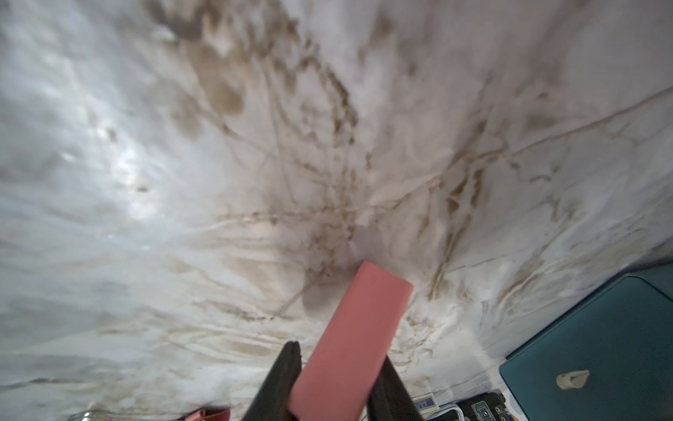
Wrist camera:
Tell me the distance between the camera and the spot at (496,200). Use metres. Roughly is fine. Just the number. 0.09
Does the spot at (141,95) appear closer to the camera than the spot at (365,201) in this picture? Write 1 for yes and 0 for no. 1
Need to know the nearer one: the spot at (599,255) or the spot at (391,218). spot at (391,218)
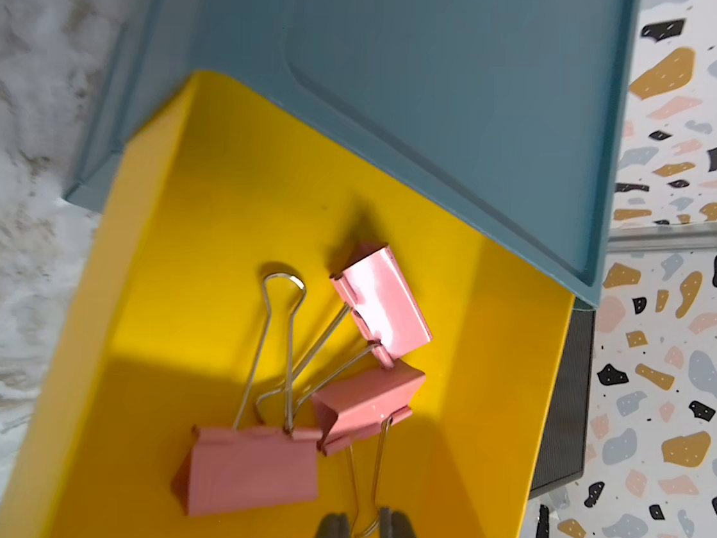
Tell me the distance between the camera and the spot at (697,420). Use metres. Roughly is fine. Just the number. 0.56
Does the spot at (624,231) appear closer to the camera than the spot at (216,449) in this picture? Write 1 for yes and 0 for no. 0
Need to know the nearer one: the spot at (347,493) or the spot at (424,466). spot at (347,493)
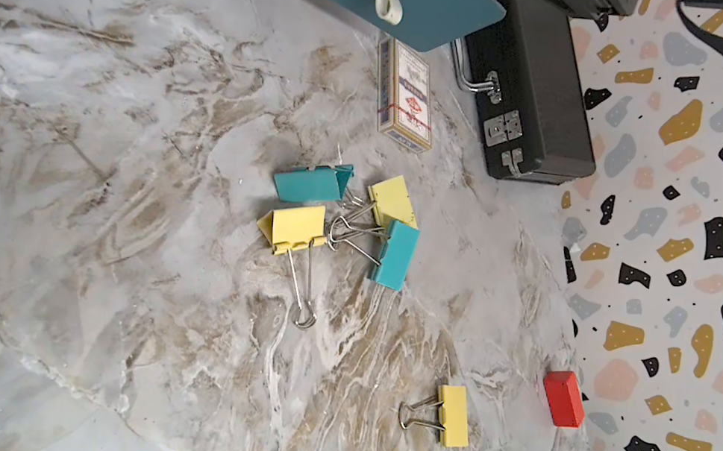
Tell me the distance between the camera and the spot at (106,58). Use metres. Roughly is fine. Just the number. 0.27
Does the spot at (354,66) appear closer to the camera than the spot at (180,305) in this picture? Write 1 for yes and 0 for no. 0
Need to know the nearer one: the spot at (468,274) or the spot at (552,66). spot at (468,274)
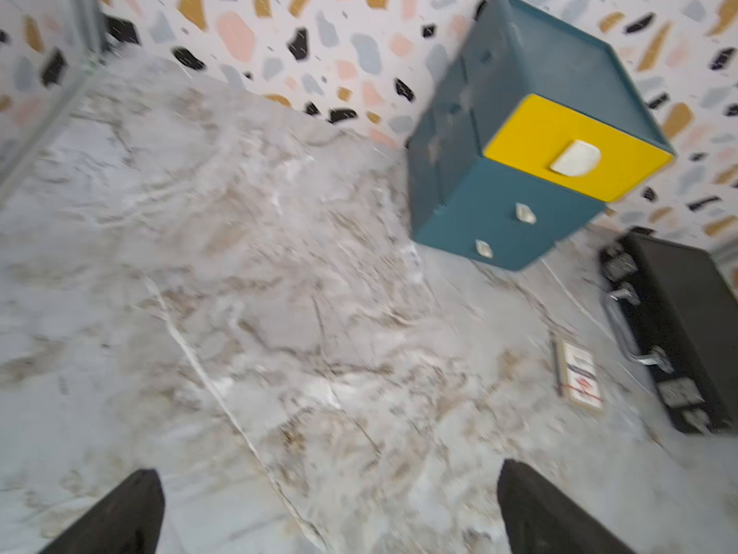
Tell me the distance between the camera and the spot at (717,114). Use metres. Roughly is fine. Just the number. 0.58
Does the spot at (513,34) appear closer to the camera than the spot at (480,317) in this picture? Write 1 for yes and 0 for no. 1
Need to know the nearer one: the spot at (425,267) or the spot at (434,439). spot at (434,439)
